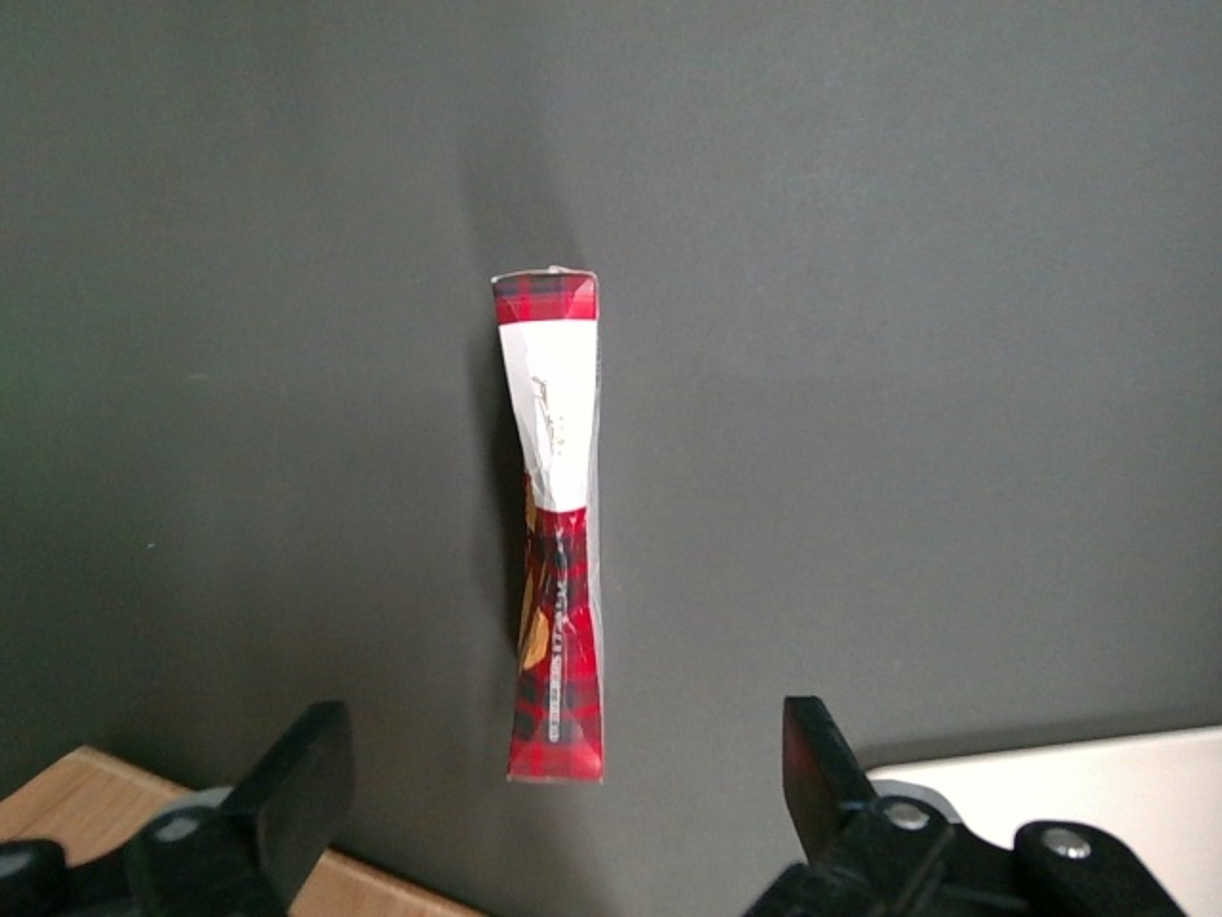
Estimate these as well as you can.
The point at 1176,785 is 0 centimetres above the table.
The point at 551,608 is 11 centimetres above the table.
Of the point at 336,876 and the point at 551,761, the point at 551,761 is higher.
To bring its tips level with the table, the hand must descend 24 centimetres.
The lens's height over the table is 39 centimetres.
